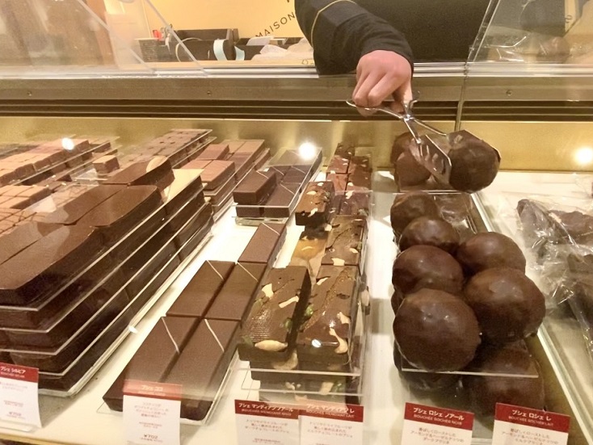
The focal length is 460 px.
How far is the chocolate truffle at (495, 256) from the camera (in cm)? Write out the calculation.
Edge pixels: (455, 257), (523, 252)
Physical span: about 4.2 cm
Apparent span = sqrt((523 - 455)^2 + (257 - 252)^2) = 68 px
Depth = focal length * physical span / apparent span = 460 * 4.2 / 68 = 28.4 cm
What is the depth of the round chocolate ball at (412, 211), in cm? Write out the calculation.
Edge pixels: (390, 222), (435, 200)
Physical span: about 3.9 cm
Apparent span = sqrt((435 - 390)^2 + (222 - 200)^2) = 50 px
Depth = focal length * physical span / apparent span = 460 * 3.9 / 50 = 35.9 cm
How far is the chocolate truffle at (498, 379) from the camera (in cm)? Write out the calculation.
Edge pixels: (462, 380), (542, 380)
Physical span: about 4.2 cm
Apparent span = 542 - 462 = 80 px
Depth = focal length * physical span / apparent span = 460 * 4.2 / 80 = 24.1 cm
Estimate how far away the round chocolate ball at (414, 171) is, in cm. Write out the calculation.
Edge pixels: (394, 173), (430, 173)
Physical span: about 3.7 cm
Apparent span = 430 - 394 = 36 px
Depth = focal length * physical span / apparent span = 460 * 3.7 / 36 = 47.3 cm
